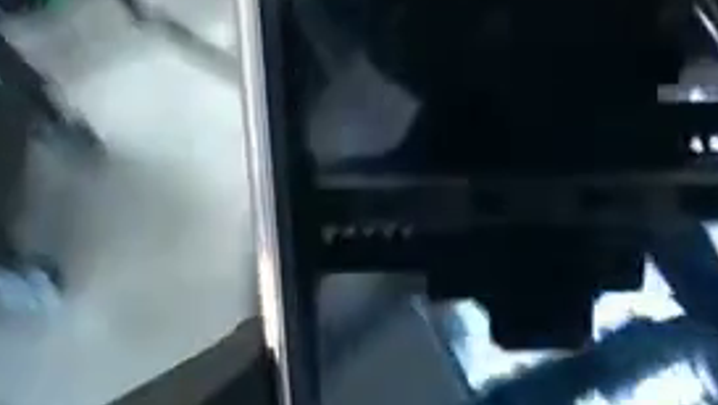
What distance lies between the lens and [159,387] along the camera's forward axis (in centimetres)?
8.7

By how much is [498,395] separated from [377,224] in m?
0.024

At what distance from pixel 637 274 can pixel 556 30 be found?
0.091 ft

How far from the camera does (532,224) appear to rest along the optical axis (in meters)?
0.089

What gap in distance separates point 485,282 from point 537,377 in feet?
0.042

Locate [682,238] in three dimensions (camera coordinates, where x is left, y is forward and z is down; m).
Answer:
(-0.035, 0.087, 0.004)

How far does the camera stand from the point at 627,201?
0.087 m

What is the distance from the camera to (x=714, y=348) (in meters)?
0.090

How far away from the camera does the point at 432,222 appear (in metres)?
0.091

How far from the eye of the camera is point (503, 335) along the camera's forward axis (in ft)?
0.304

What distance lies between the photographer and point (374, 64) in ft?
0.286

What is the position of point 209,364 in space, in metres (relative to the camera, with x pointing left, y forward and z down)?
(0.015, 0.093, 0.017)

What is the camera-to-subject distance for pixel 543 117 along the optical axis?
86 mm

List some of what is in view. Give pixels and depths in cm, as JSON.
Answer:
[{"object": "dark-screened phone", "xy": [616, 277], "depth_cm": 8.9}]
